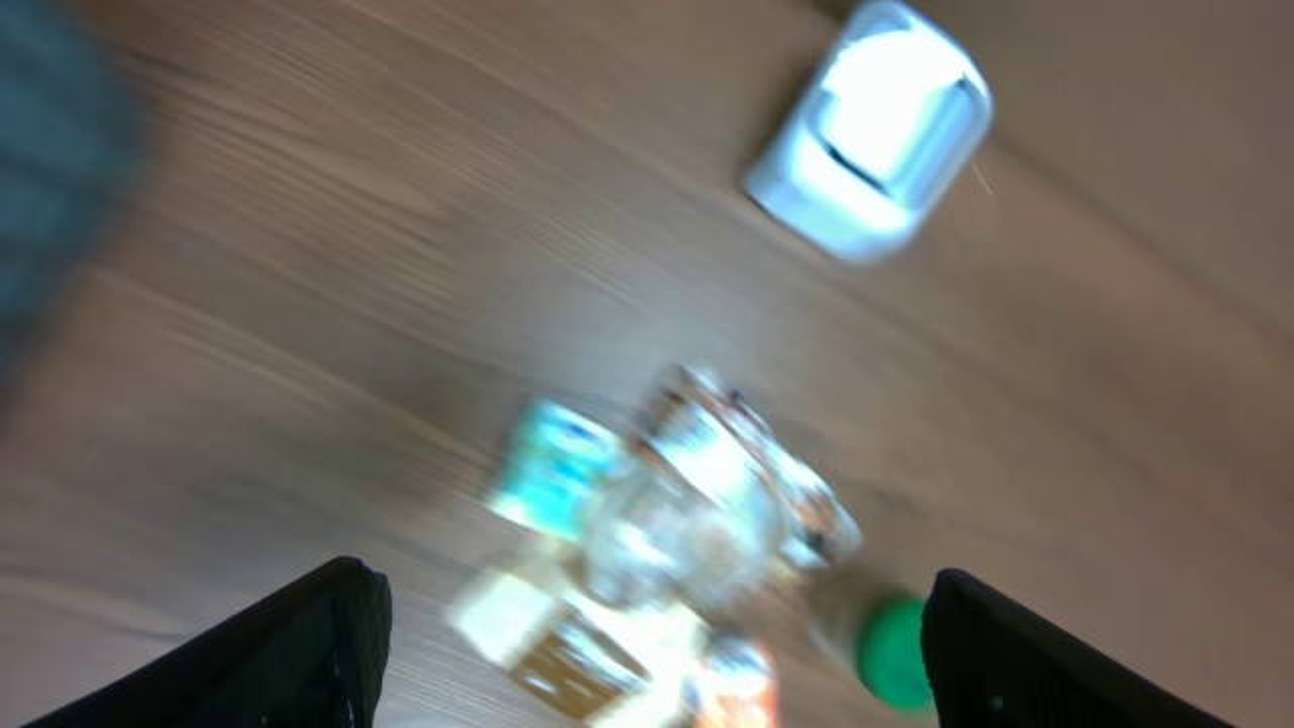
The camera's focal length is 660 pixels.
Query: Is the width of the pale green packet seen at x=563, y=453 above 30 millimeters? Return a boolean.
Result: true
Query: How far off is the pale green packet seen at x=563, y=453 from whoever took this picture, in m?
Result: 0.392
